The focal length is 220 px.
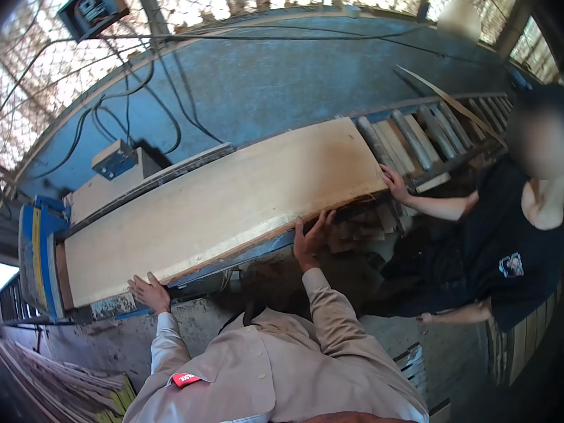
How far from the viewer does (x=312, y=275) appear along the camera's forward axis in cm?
54.2

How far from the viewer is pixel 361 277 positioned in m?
1.451

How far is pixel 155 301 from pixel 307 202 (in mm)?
586

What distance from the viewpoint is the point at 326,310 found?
0.477 m

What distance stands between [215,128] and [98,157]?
2.354 ft

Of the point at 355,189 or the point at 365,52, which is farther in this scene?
the point at 365,52

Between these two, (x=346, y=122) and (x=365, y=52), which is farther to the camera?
(x=365, y=52)

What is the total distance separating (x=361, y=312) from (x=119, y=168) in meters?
1.618

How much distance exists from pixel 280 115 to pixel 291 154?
740 millimetres

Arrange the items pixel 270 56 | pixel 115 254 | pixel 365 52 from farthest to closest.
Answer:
1. pixel 365 52
2. pixel 270 56
3. pixel 115 254

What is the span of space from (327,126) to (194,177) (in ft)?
1.671

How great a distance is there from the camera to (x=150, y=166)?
849 millimetres

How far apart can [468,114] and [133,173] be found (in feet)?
5.966

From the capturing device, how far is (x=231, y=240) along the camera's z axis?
643mm

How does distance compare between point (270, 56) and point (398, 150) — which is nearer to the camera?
point (270, 56)

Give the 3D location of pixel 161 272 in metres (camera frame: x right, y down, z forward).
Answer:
(-0.397, 0.202, 0.614)

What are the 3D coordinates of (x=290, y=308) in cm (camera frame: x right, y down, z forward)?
(5.4, 62.8, 130.9)

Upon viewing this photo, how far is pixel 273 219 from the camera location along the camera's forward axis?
65.3 centimetres

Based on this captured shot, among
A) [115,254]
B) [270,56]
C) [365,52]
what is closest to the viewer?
[115,254]

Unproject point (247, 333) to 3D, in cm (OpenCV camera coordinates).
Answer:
(-6.9, 24.4, 38.1)

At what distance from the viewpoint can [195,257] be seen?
2.053ft

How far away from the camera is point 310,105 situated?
1.300 m

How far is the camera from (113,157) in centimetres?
65.9
